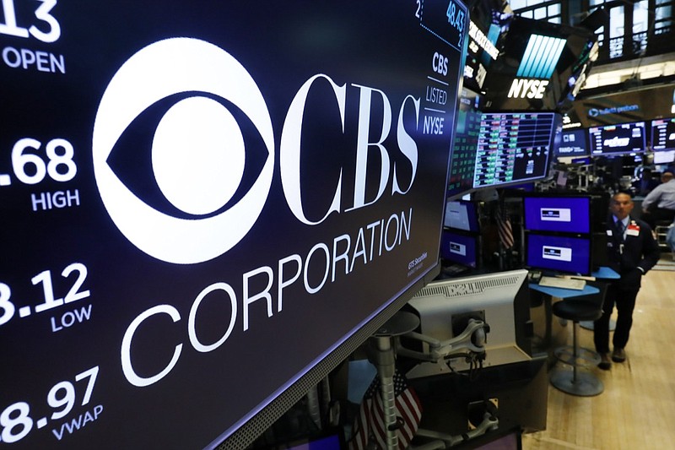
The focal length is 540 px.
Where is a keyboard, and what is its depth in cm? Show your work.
Pixel: (562, 283)
Edges: (539, 281), (585, 284)
Apparent size = sqrt((585 - 539)^2 + (284 - 281)^2) = 46 px
Physical size ≈ 40.3 cm
Distance = focal length * physical size / apparent size = 540 * 40.3 / 46 = 473.1 cm
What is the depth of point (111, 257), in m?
1.510
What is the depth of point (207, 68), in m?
1.609
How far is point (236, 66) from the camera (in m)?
1.668
